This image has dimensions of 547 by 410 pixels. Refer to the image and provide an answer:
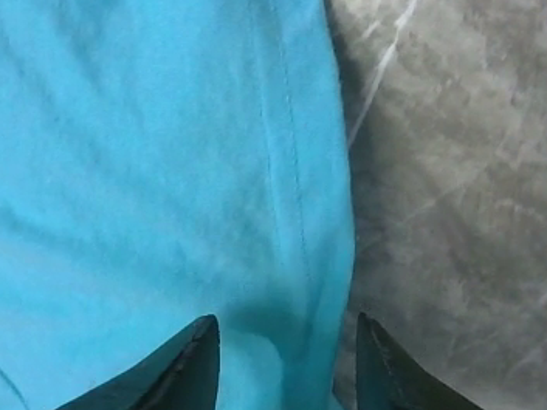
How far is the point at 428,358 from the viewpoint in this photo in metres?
0.168

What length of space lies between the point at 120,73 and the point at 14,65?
0.030 metres

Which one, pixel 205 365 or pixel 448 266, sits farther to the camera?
pixel 448 266

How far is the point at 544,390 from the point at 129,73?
13.7 centimetres

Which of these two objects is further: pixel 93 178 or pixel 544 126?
pixel 93 178

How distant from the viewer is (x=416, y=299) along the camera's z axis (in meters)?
0.164

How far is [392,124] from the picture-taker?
0.502 ft

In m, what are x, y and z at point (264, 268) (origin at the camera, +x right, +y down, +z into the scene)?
(-0.002, 0.016, 0.155)

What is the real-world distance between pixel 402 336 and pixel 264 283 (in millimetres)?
44

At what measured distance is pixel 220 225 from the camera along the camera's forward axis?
0.509 ft

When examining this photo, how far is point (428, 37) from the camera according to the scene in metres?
0.145

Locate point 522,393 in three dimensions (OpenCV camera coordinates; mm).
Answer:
(69, 53, 162)

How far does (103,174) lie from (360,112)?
0.068 m

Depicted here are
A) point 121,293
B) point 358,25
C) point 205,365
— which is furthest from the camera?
point 121,293

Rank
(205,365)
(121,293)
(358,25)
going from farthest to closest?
(121,293) > (358,25) > (205,365)

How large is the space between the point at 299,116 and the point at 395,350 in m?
0.060

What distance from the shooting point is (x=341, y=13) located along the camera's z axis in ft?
0.491

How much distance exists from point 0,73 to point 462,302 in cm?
13.6

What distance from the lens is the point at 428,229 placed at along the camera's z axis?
0.158m

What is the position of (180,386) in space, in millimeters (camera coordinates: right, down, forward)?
(-16, 32, 106)

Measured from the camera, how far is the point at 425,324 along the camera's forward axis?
0.542 ft

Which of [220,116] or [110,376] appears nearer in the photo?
[220,116]

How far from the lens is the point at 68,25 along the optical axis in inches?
6.14
